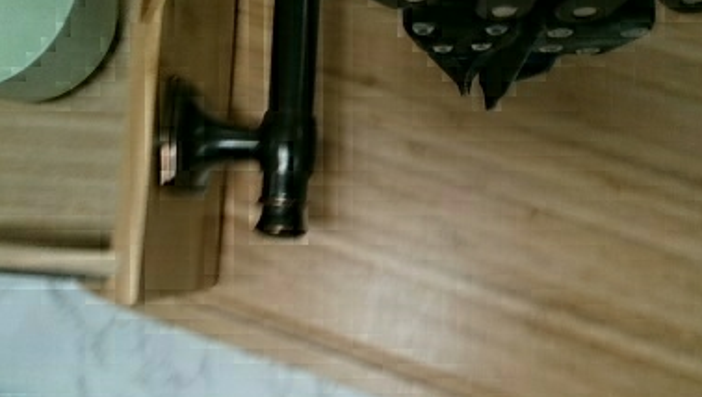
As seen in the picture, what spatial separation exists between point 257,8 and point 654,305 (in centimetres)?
28.4

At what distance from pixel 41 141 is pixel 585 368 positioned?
1.097 feet

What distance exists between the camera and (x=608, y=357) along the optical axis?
309mm

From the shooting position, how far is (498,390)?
0.315 metres

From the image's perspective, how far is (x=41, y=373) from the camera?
14.14 inches

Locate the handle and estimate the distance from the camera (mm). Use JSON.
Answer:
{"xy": [292, 97], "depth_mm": 265}

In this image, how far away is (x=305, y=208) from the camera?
268 mm

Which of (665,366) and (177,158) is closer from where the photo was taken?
(177,158)

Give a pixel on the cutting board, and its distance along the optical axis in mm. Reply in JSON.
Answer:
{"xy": [524, 256], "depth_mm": 319}

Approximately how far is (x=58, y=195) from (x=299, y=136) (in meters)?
0.164

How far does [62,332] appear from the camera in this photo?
0.360 metres

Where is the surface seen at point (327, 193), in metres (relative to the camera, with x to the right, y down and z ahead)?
(-0.014, -0.003, 0.335)

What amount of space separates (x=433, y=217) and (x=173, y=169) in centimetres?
14.8

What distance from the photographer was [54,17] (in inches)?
13.30

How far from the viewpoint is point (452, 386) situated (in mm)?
318

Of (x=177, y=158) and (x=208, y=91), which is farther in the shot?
(x=208, y=91)

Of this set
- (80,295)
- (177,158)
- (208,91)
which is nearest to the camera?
(177,158)

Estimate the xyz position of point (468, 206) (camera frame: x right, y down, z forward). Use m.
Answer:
(0.067, 0.005, 0.325)

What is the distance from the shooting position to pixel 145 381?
0.351m
